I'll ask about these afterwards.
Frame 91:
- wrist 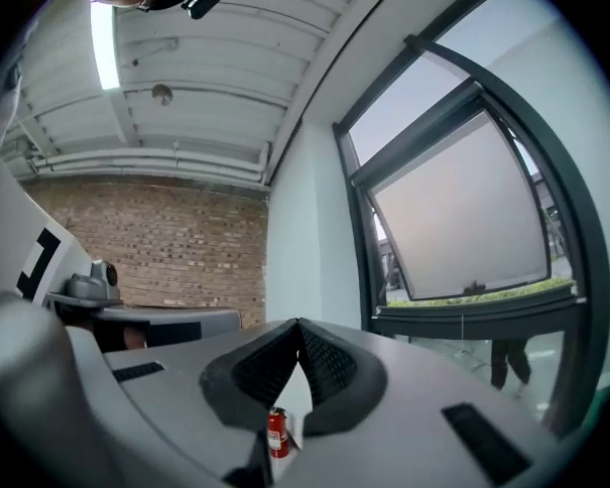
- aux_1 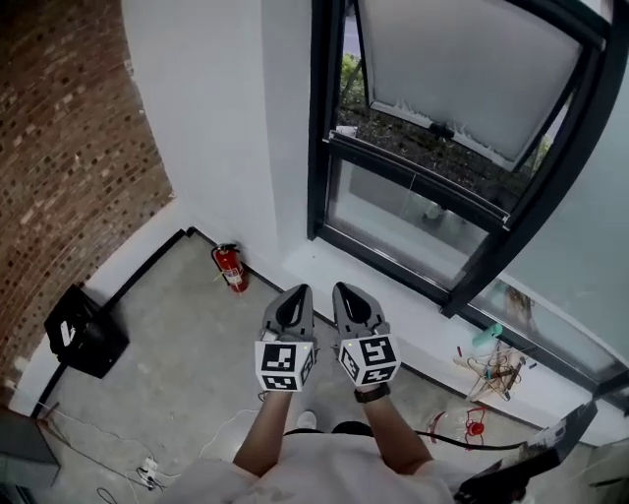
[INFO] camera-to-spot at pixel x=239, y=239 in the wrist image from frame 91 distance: 166.5 centimetres
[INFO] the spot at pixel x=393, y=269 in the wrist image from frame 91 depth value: 89.2 centimetres
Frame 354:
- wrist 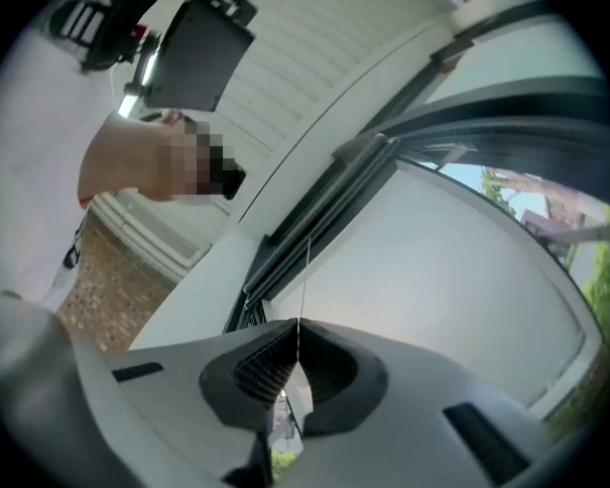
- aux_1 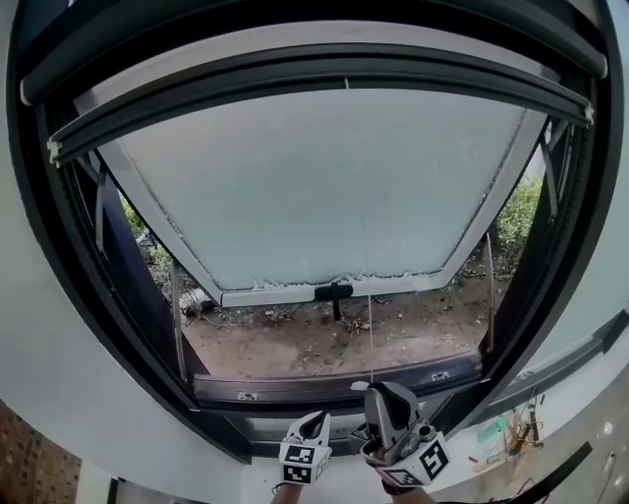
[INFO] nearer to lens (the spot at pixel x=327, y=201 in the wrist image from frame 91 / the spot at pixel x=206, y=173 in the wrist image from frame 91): The spot at pixel x=327, y=201 in the wrist image from frame 91
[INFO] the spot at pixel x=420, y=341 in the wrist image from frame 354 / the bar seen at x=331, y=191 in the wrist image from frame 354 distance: 50.9 centimetres
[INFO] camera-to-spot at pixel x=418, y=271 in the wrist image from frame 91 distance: 80.3 centimetres
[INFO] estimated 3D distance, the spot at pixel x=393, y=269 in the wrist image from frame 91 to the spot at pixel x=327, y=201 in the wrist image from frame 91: 59.8 centimetres
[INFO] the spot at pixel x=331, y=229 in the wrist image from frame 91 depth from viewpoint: 80.2 centimetres
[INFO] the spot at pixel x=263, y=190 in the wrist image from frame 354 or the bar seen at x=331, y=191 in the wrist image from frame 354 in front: The bar seen at x=331, y=191 in the wrist image from frame 354
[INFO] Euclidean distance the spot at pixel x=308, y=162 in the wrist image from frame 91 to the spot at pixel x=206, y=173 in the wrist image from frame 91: 132.6 centimetres
